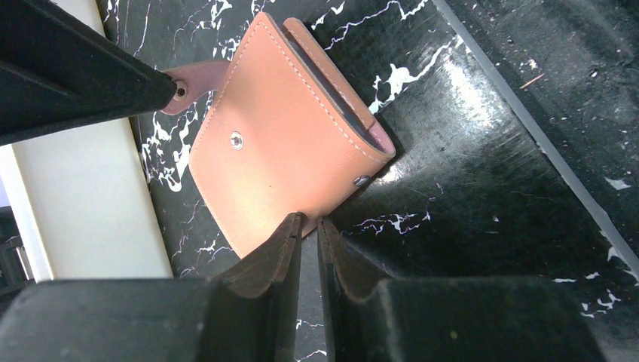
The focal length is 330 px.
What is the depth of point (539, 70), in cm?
9.9
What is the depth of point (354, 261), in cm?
9.0
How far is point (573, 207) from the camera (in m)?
0.090
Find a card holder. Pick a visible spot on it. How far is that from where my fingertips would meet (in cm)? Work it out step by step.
Where the fingertips would meet: pixel (308, 222), depth ≈ 14.9 cm
Card holder: pixel (294, 146), depth ≈ 13.2 cm
Forward = object depth − fingertip depth = 13.2 − 14.9 = -1.7 cm
Right of the fingertips ≈ -0.5 cm
Down from the fingertips ≈ -3.3 cm
Total distance = √(forward² + right² + down²) = √((-1.7)² + (-0.5)² + (-3.3)²) = 3.7 cm
